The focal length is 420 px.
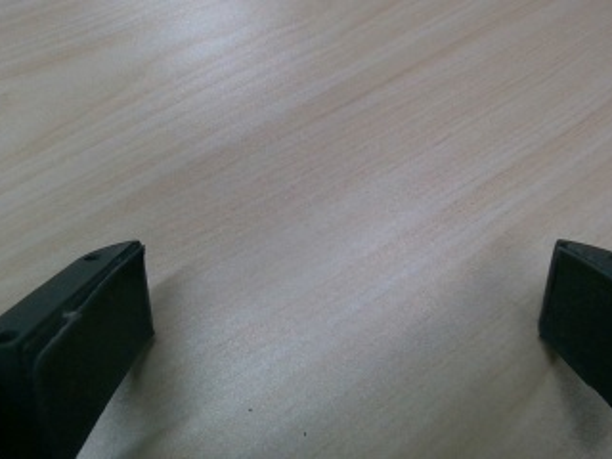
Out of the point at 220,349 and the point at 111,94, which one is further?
the point at 111,94

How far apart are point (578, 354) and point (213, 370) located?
0.076 meters

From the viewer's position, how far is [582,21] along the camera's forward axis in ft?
0.489

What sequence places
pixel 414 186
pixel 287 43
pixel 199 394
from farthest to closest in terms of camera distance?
pixel 287 43, pixel 414 186, pixel 199 394

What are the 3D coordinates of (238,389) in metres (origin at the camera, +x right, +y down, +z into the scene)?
(-0.015, 0.036, 0.094)

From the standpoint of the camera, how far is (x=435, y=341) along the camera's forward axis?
0.324 ft

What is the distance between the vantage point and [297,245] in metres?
0.110

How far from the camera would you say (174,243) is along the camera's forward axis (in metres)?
0.109

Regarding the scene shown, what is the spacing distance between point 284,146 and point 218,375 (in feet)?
0.218

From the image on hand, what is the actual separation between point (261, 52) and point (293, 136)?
1.49 inches

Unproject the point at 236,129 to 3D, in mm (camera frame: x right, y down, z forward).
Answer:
(-21, -31, 126)

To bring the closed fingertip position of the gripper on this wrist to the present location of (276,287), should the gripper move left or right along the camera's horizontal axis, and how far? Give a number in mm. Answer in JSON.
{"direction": "left", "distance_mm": 17}

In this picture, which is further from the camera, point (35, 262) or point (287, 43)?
point (287, 43)

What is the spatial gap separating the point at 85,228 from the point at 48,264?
1.3 cm

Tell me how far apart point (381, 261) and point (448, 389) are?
0.034m

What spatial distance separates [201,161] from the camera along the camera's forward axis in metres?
0.121

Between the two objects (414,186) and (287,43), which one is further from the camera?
(287,43)

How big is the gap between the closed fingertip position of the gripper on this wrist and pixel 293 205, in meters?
0.019

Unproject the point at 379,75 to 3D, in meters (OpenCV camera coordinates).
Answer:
(0.024, -0.051, 0.136)

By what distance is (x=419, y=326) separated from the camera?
0.100 meters

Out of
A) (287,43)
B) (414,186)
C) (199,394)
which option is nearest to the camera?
(199,394)

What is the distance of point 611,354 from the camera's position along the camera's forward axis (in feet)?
0.233

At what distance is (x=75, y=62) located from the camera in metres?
0.137

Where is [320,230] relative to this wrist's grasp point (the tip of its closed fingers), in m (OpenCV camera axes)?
(-0.006, -0.006, -0.001)

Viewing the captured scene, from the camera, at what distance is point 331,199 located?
0.116 metres

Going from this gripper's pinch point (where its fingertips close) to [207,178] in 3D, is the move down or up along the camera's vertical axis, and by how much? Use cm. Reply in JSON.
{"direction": "up", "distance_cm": 2.1}

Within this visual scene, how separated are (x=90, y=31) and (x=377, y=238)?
124 millimetres
